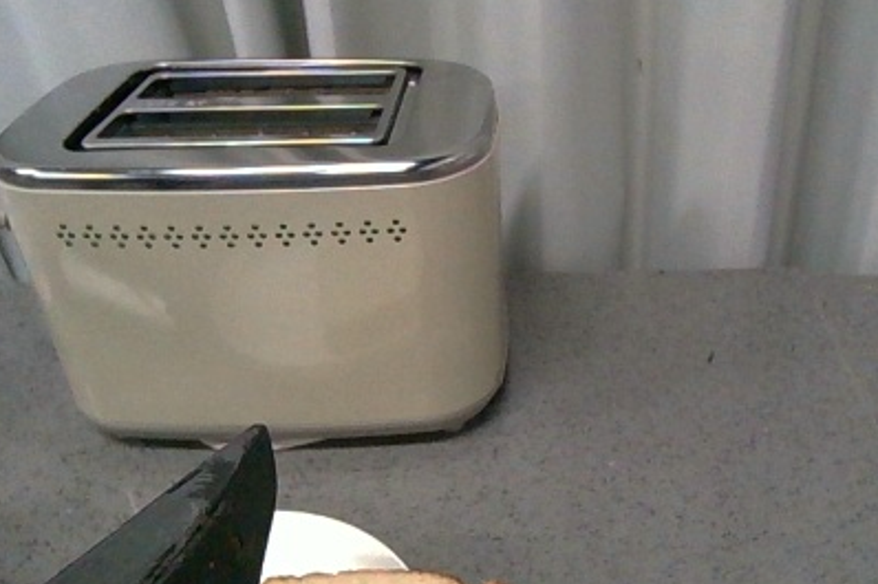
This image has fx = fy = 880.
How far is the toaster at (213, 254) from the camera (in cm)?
44.4
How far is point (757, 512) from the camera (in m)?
0.463
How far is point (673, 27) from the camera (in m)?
0.621
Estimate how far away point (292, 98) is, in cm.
48.2
